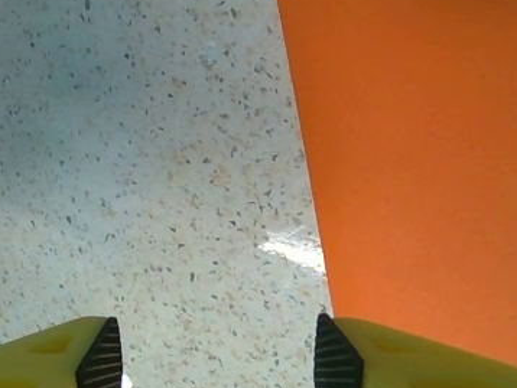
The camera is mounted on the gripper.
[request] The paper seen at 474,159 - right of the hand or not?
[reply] yes
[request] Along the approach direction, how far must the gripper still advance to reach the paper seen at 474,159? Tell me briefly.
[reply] Something like 8.2cm.
